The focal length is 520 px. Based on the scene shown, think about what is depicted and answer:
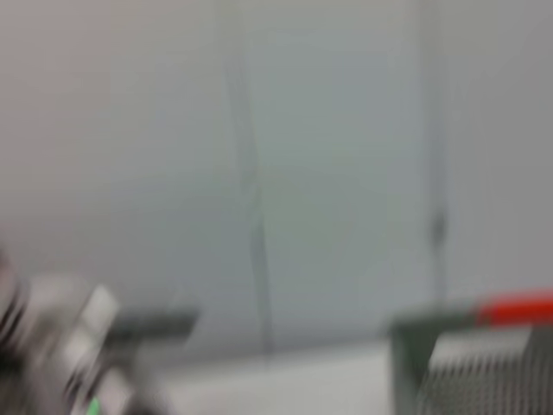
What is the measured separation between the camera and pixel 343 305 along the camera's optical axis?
2.916 feet

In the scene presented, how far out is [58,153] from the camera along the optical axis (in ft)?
2.534

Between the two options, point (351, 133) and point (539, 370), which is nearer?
point (539, 370)

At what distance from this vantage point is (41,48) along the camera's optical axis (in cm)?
74.0

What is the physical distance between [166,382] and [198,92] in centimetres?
47.4

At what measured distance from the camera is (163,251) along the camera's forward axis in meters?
0.825

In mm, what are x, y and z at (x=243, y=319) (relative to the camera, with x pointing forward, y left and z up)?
(872, 64, -182)

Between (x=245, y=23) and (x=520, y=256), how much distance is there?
0.592 m

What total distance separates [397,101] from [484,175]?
0.624 feet

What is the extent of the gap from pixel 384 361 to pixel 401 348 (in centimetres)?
37.9

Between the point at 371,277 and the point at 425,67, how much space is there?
348mm

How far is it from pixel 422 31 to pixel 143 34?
0.408 meters

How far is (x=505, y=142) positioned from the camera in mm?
840

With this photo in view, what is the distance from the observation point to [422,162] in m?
0.842

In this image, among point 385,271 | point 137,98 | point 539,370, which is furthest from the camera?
point 385,271

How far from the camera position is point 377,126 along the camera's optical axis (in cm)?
81.7

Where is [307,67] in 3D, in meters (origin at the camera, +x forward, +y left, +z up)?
(0.788, -0.038, 0.215)

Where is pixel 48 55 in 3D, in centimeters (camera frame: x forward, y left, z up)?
(74.2, 32.7, 21.7)

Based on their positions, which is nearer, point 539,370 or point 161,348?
point 539,370

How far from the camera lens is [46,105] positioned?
29.74 inches

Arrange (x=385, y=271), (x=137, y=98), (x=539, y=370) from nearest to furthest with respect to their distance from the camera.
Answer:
(x=539, y=370) < (x=137, y=98) < (x=385, y=271)

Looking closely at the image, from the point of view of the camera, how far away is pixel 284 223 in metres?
0.842

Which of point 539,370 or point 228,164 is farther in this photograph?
point 228,164
